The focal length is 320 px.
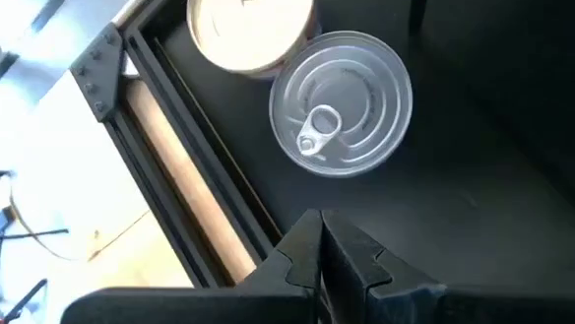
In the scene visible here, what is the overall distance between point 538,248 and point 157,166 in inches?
10.77

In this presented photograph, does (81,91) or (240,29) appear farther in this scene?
(81,91)

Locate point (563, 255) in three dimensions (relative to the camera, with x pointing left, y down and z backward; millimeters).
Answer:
(-161, 55, -180)

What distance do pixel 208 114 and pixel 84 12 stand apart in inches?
65.48

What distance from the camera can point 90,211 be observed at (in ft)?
1.00

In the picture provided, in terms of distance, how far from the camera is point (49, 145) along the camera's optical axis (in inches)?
12.70

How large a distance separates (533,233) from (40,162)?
429 mm

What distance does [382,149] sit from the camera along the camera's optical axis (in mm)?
187

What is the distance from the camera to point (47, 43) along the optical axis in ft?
5.20

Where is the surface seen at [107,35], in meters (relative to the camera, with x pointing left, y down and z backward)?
(0.151, -0.106, -0.270)

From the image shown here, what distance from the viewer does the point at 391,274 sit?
0.06 meters

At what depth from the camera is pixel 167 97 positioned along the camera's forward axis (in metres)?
0.26

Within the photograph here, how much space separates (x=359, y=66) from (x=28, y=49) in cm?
203.9

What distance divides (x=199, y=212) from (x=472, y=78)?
0.707 feet

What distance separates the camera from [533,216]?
186 millimetres

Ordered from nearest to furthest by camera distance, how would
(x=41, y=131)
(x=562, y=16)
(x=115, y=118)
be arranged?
(x=562, y=16) < (x=115, y=118) < (x=41, y=131)

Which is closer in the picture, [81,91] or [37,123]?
[81,91]

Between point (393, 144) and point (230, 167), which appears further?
point (230, 167)

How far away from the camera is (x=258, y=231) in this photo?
0.749 feet

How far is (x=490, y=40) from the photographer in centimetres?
19.4

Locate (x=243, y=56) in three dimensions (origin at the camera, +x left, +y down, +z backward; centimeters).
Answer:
(2.7, -6.6, -20.3)

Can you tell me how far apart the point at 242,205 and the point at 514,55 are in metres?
0.20

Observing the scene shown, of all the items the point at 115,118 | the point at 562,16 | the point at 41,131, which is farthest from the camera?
the point at 41,131
